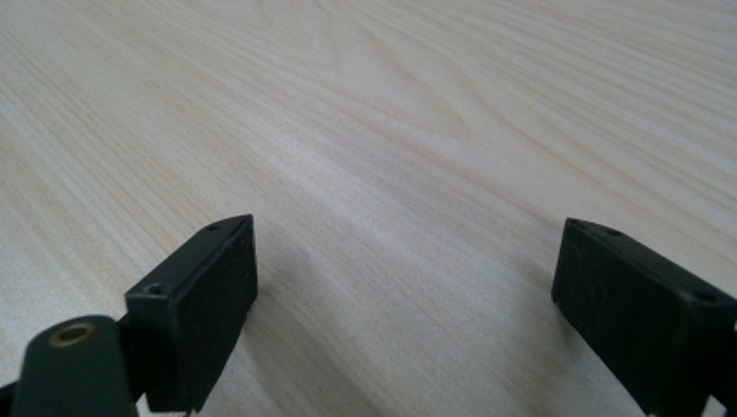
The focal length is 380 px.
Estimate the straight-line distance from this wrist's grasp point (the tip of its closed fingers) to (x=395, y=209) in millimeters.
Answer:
9

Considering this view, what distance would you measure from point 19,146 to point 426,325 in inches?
5.79

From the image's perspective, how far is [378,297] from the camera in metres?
0.10

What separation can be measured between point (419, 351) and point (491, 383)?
0.74 inches

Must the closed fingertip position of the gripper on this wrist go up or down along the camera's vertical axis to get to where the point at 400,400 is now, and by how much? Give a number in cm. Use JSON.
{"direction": "down", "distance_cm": 3.8}

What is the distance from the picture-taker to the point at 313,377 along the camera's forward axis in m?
0.09

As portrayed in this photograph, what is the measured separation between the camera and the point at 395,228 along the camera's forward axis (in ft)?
0.37

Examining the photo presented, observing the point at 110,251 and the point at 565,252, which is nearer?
the point at 565,252

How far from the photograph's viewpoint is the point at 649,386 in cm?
6.6

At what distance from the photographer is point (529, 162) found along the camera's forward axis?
125 mm

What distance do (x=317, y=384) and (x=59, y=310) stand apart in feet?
0.24

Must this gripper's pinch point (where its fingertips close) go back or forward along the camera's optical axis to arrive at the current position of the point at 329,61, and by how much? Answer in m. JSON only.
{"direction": "forward", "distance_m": 0.035}

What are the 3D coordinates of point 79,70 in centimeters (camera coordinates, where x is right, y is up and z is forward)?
(-11.2, 5.4, 14.5)

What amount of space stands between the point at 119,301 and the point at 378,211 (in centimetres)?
7.7

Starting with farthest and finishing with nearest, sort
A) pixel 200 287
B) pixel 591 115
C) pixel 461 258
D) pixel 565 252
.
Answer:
pixel 591 115 > pixel 461 258 > pixel 565 252 > pixel 200 287

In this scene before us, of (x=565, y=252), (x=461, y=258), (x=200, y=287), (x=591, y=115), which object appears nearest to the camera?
(x=200, y=287)

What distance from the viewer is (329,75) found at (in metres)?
0.14

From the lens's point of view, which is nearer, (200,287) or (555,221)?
(200,287)

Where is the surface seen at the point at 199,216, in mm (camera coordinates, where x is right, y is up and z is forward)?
(-52, -2, 116)

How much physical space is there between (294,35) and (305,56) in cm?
1.4

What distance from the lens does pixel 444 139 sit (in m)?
0.13

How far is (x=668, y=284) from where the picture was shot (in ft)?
0.21

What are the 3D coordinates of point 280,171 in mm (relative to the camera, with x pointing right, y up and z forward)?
(-28, 13, 123)

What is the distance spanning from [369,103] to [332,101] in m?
0.01

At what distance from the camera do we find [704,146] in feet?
0.42

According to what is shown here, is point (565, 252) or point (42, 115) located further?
point (42, 115)

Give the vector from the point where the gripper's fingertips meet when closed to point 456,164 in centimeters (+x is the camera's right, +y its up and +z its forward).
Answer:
(2.0, 2.3, 1.2)
